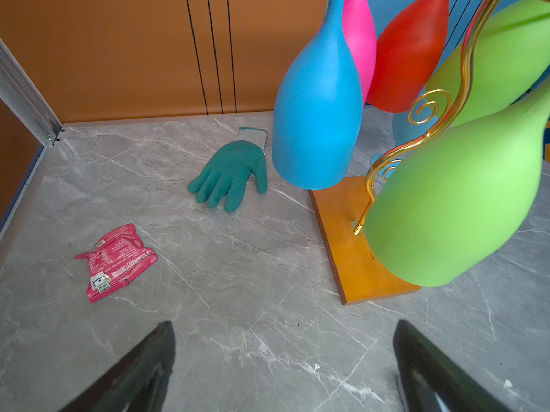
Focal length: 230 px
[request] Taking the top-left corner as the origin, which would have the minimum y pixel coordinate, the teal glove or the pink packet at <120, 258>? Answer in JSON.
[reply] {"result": "the teal glove"}
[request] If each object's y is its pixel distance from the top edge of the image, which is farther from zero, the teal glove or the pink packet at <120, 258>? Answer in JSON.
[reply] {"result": "the pink packet"}
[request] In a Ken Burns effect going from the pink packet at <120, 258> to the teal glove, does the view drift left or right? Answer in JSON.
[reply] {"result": "right"}
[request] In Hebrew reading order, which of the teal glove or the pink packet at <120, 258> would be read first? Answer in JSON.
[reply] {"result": "the teal glove"}
